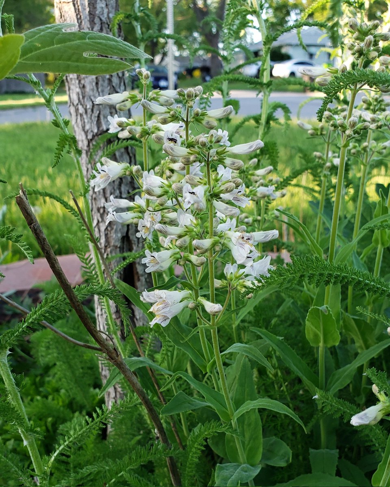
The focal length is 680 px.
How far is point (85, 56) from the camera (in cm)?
37.7
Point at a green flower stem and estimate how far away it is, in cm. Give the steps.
Location: (215, 334)
Endpoints: (208, 159), (249, 483)
Size in the image = √((249 − 208)² + (483 − 159)²) = 327 px
True size ≈ 26.3 cm
Depth = focal length × true size ÷ size in the image = 680 × 26.3 ÷ 327 = 54.7 cm
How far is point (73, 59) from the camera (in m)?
0.38
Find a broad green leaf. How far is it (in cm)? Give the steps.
Location: (73, 52)
Endpoints: (20, 50), (148, 56)
Size in the image = √((148 − 20)² + (56 − 50)²) = 128 px
True size ≈ 7.0 cm
Depth = focal length × true size ÷ size in the image = 680 × 7.0 ÷ 128 = 37.2 cm
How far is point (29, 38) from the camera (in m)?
0.37
